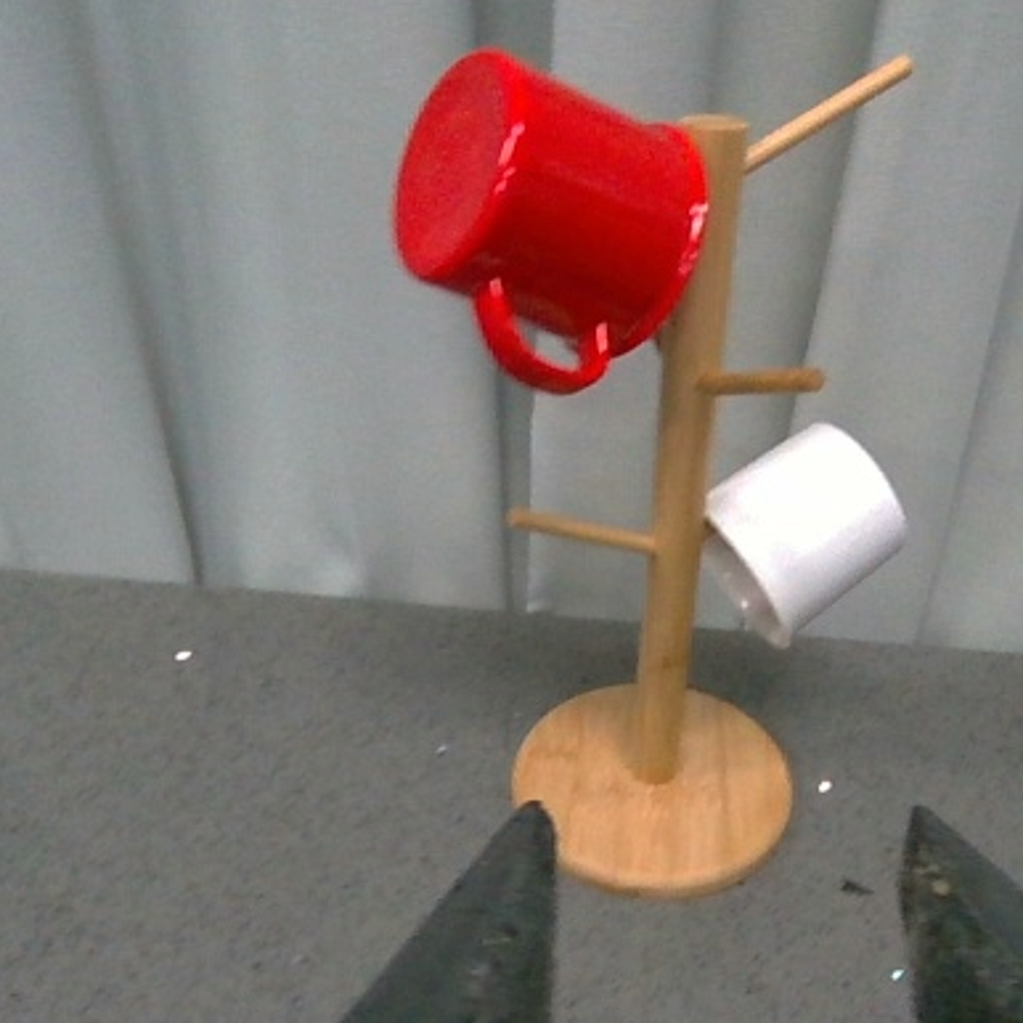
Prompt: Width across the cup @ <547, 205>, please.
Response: 9.2 centimeters.

